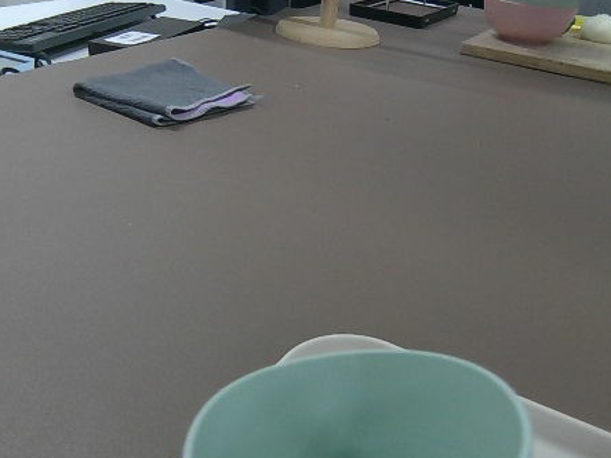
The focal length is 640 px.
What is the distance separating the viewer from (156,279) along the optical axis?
342mm

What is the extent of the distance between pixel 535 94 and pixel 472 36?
1.038 feet

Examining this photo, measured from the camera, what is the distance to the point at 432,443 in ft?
0.525

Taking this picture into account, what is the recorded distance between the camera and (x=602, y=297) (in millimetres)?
359

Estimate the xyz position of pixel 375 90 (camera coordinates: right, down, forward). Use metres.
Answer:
(0.076, -0.150, 0.692)

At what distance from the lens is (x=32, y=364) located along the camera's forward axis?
276 mm

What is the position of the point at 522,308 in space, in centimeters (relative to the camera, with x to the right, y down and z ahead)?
(11.6, 4.3, 34.3)

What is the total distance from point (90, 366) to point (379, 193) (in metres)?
0.247

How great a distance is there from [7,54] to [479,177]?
0.749 metres

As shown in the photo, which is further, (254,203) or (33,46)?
(33,46)

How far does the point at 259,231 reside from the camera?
0.396 meters

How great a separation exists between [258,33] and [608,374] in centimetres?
71.4

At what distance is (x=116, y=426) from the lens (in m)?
0.250

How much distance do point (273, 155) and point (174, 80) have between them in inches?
6.90

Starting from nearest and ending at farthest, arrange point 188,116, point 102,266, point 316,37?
point 102,266 → point 188,116 → point 316,37

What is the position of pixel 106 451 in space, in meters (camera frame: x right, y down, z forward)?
(-0.073, 0.082, 0.239)

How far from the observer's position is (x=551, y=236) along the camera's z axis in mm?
421

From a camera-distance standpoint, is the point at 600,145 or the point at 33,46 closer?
the point at 600,145

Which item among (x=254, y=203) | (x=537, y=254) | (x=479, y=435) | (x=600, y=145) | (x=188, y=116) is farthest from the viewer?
(x=600, y=145)

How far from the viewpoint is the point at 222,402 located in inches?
6.02

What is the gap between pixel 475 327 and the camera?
325mm

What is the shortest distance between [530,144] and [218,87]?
29.8 centimetres

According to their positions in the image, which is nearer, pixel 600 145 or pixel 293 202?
pixel 293 202
